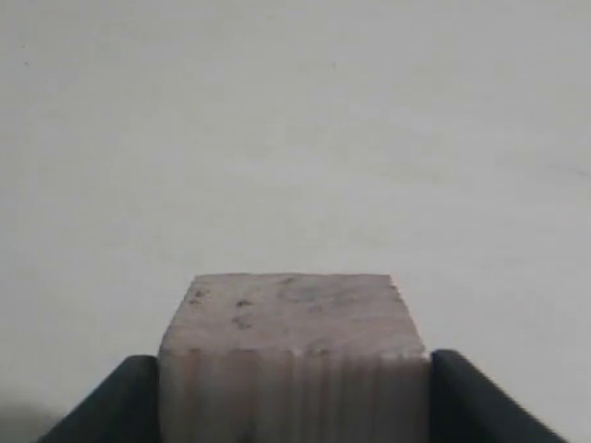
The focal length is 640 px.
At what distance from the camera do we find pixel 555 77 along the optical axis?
0.385 metres

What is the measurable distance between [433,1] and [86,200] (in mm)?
245

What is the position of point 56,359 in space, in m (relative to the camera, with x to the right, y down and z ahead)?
(-0.139, 0.080, 0.371)

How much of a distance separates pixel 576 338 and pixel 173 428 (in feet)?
1.019

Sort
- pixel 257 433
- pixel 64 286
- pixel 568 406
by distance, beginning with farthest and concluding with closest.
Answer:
pixel 64 286, pixel 568 406, pixel 257 433

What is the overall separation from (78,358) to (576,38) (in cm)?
35.0

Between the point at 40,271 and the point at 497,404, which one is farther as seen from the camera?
the point at 40,271

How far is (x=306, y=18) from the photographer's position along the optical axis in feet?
1.311

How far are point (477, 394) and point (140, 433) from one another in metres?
0.051

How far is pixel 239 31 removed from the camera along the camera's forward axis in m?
0.400

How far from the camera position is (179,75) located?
15.64 inches

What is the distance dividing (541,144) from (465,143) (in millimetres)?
43

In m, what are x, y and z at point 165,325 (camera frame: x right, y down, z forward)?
(-0.076, 0.061, 0.372)

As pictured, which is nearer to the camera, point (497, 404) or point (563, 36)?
point (497, 404)

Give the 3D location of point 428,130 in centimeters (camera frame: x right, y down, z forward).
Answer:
(7.9, -5.5, 38.3)

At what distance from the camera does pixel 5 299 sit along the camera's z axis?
0.379 m

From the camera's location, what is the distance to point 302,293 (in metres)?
0.131

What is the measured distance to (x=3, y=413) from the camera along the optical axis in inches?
14.50

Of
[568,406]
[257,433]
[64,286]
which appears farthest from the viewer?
[64,286]

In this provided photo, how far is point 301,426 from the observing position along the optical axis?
3.91 inches

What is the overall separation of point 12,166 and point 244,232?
0.150m

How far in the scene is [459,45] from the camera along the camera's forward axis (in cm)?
39.2

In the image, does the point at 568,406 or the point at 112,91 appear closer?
the point at 568,406
